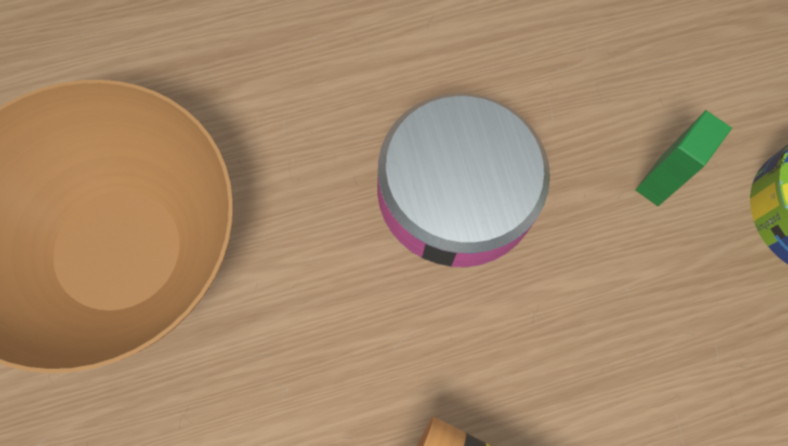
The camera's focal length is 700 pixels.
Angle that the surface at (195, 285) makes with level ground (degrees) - 56 degrees
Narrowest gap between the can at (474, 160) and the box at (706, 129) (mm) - 53mm
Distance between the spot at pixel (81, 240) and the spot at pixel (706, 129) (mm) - 310mm
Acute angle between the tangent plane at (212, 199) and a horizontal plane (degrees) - 56 degrees
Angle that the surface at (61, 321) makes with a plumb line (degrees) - 42 degrees
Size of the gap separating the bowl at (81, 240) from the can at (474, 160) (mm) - 71mm
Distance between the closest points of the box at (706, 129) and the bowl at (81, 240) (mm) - 205mm
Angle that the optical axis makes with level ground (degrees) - 71 degrees
